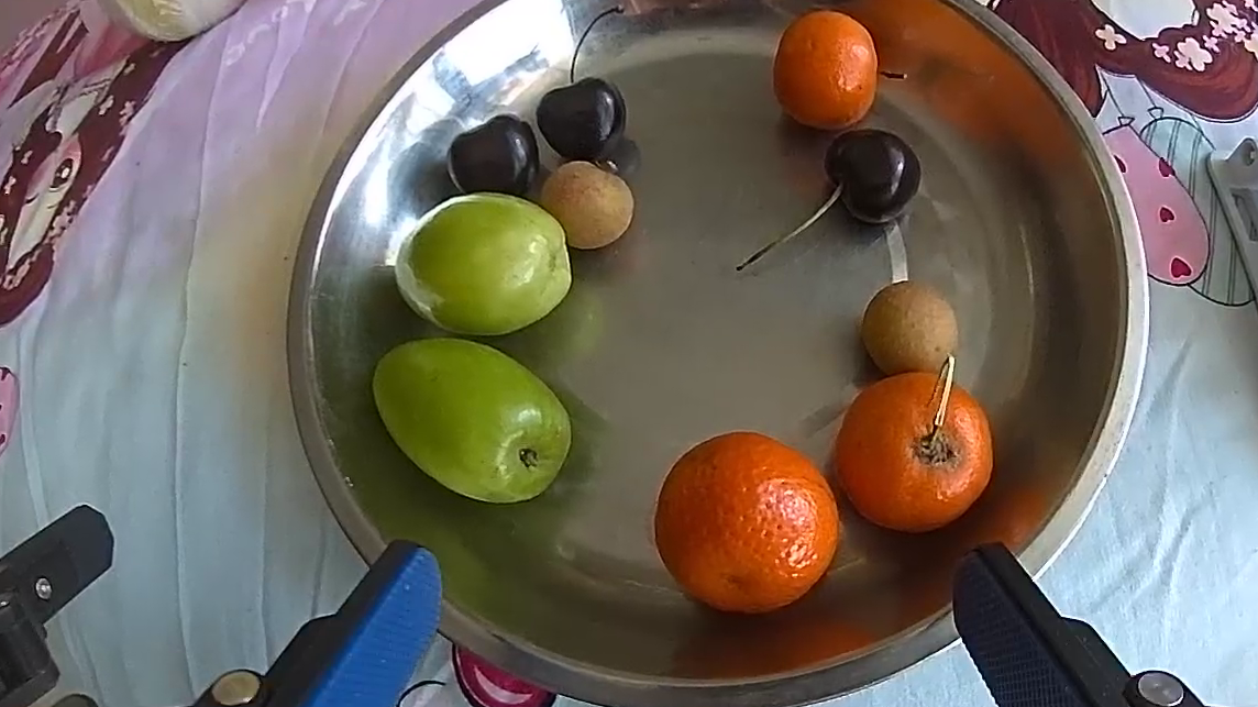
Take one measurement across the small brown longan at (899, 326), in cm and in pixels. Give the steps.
True size ≈ 2.4 cm
Endpoints: (861, 328), (956, 325)
Apparent size = √((956 − 861)² + (328 − 325)²) = 95 px
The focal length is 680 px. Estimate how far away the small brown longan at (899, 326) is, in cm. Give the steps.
Depth = focal length × true size ÷ apparent size = 680 × 2.4 ÷ 95 = 17.2 cm
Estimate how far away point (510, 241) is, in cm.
16.5
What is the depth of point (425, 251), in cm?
16.9
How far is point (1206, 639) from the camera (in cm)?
13.0
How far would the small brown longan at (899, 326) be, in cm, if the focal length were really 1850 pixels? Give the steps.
Depth = focal length × true size ÷ apparent size = 1850 × 2.4 ÷ 95 = 46.7 cm
